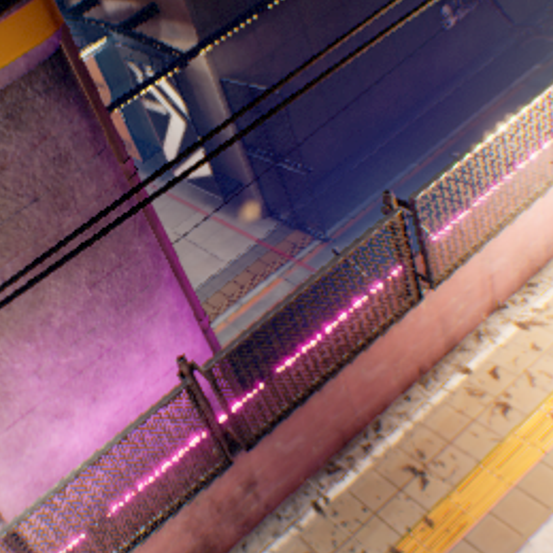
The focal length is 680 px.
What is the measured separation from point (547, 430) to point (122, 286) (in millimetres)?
4270

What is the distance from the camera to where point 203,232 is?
2156 centimetres

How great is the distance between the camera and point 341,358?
6871mm

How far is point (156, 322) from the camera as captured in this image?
7.41 m

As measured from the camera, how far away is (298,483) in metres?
7.27

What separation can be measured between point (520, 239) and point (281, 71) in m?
12.8

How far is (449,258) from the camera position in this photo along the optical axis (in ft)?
24.2

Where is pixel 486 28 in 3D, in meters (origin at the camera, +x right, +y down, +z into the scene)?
(6.66, -8.36, 24.54)

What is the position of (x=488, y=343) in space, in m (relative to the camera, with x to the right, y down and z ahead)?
(2.16, 0.70, 8.13)

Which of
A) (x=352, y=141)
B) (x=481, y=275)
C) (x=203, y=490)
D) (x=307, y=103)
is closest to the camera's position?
(x=203, y=490)

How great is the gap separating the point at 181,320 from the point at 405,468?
2699 millimetres

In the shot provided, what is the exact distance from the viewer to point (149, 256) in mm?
7056

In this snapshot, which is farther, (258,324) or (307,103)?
(307,103)

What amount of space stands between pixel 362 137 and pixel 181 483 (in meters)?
17.8

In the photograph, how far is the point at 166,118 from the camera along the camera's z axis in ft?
64.3

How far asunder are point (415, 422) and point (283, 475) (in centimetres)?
152

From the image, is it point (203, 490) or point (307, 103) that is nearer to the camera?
point (203, 490)

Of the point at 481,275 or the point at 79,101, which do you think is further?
the point at 481,275

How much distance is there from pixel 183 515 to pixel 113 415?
1.66 meters

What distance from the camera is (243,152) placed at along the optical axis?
1968 centimetres

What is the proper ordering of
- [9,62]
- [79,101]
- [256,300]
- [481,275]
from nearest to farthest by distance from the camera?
[9,62] < [79,101] < [481,275] < [256,300]

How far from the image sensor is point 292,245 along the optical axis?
1997 centimetres

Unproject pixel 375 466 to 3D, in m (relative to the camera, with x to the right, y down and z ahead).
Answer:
(0.89, 1.89, 7.33)
